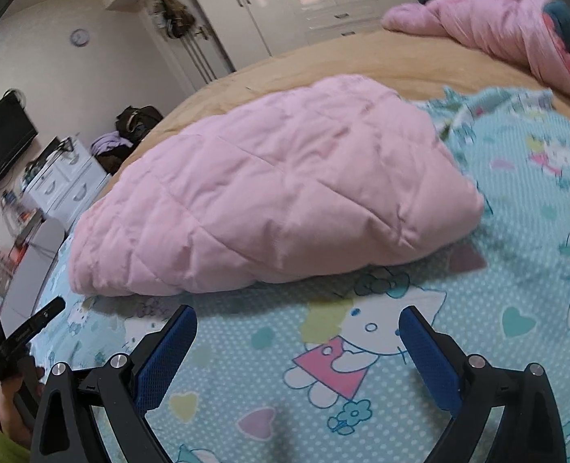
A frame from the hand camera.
Prompt: Figure out whether the surface at <218, 369> or the tan bed cover at <341, 60> is nearer the camera.
Response: surface at <218, 369>

Prompt: camera to the surface at <424, 171> distance pls
Use centimeters. Leave out the unit.
Response: 15.0

Prompt: how far away is the surface at <220, 113> from the camera in this shot
Use centimeters. Leave out the unit.
Response: 67.7

Prompt: Estimate the true distance between the surface at <218, 369> and the tan bed cover at <341, 60>. Use centimeters. Leave out the unit.
Response: 89.8

Prompt: Give me the range from the camera to the surface at <278, 247>. Use centimeters. Leave out the unit.
Response: 17.7

